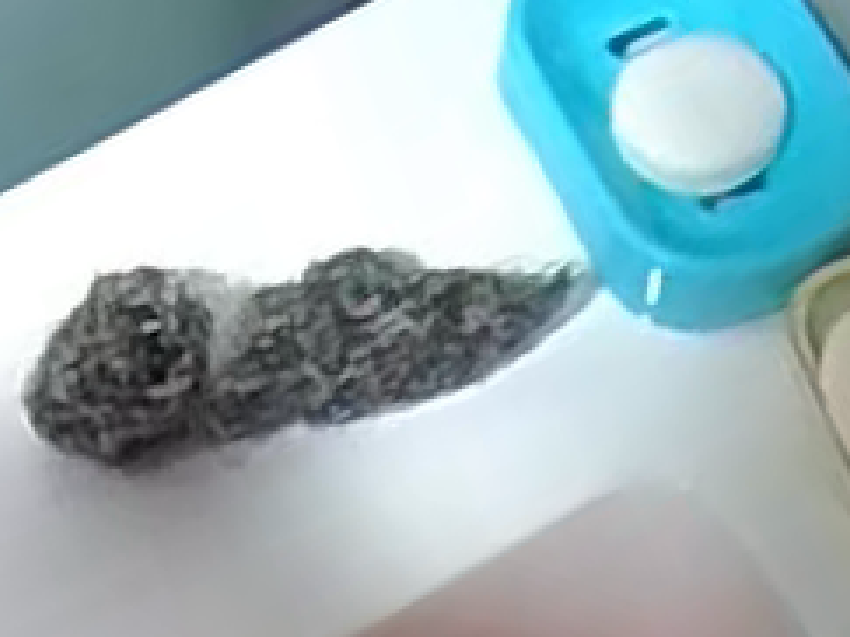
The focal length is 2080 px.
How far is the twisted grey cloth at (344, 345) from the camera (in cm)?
69.3
